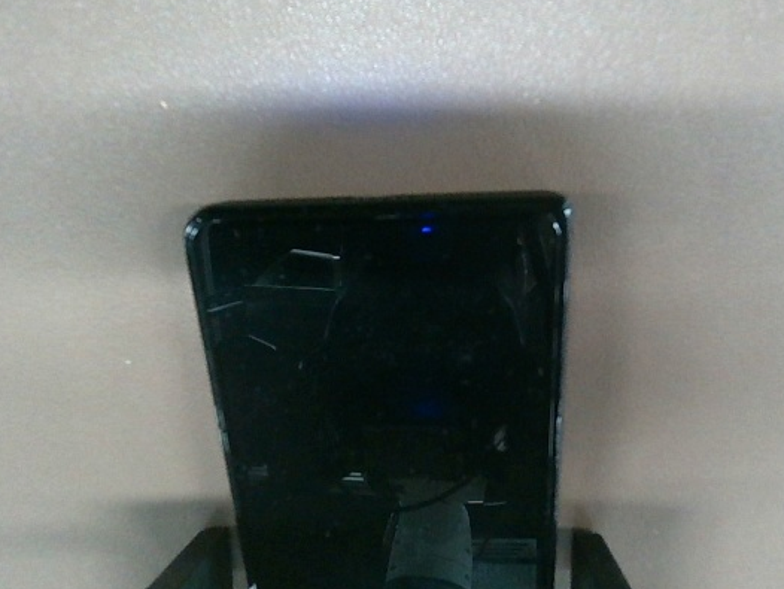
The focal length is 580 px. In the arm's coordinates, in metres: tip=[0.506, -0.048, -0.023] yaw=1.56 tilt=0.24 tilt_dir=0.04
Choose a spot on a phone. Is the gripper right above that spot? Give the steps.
Phone: pixel (380, 333)
Where the gripper would land: (408, 546)
Gap right in the picture ≈ -0.003 m
Gap up in the picture ≈ 0.075 m
Picture right, in the arm's axes = (cos(yaw), sin(yaw)) = (cos(1.56), sin(1.56)) = (0.011, 1.000)
Picture up, in the arm's axes = (-sin(yaw), cos(yaw)) = (-1.000, 0.011)
Move = gap right × picture right + gap up × picture up = -0.003 × (0.011, 1.000) + 0.075 × (-1.000, 0.011) = (-0.075, -0.002) m
Target = tip + move = (0.506, -0.048) + (-0.075, -0.002) = (0.431, -0.050) m
Length of the move = √((-0.075)² + (-0.002)²) = 0.075 m
Lined up (within 0.02 m)? 0.075 ≥ 0.02, so no
